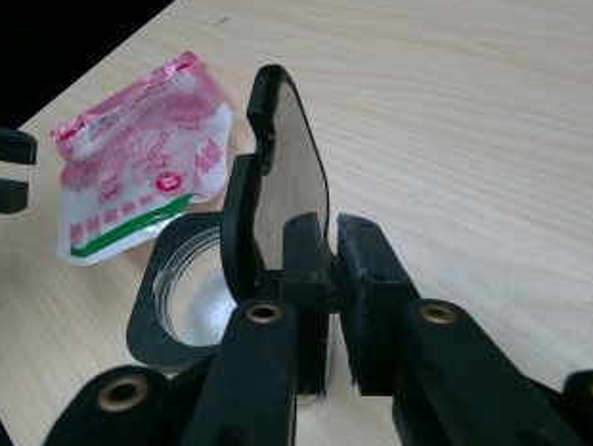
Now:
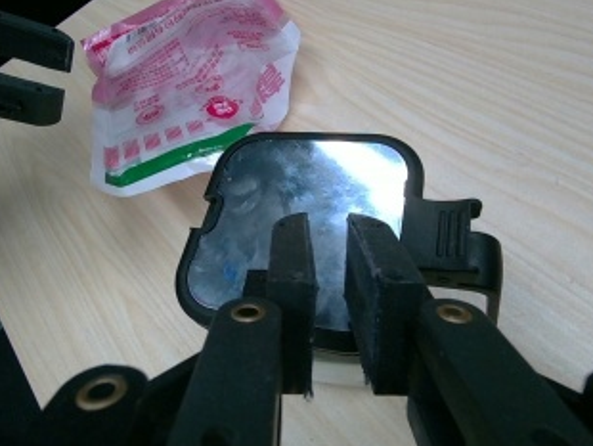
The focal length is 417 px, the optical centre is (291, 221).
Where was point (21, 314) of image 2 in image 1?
[4, 380]
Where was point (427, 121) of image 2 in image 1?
[340, 175]
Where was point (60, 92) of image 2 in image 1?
[25, 185]
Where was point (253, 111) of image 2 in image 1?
[194, 183]
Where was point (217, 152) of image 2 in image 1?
[162, 220]
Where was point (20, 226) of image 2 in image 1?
[1, 301]
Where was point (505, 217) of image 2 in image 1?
[405, 249]
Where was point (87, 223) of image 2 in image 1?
[60, 291]
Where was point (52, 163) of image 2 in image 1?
[28, 242]
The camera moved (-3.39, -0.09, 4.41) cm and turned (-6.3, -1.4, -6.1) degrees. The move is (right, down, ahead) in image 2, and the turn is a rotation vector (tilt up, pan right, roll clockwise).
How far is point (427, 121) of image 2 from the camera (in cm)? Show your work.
In image 1: (340, 175)
Lens distortion: small
Corrected for the turn = (340, 175) rotated by (6.3, 1.4, 6.1) degrees = (359, 134)
Disparity in x = 359 - 427 = -68 px
Pixels from centre = 359 - 291 = 68 px
Depth = (focal length * move right - pixels from centre * move ahead) / disparity = (417 * (-3.39) - 68 * 4.41) / (-68) = (-1413.63 - 299.88) / (-68) = -1713.51 / (-68) = 25.2 cm
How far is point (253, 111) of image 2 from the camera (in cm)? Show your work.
In image 1: (194, 183)
Lens distortion: small
Corrected for the turn = (194, 183) rotated by (6.3, 1.4, 6.1) degrees = (210, 127)
Disparity in x = 210 - 253 = -43 px
Pixels from centre = 210 - 291 = -81 px
Depth = (focal length * move right - pixels from centre * move ahead) / disparity = (417 * (-3.39) - (-81) * 4.41) / (-43) = (-1413.63 - (-357.21)) / (-43) = -1056.42 / (-43) = 24.6 cm
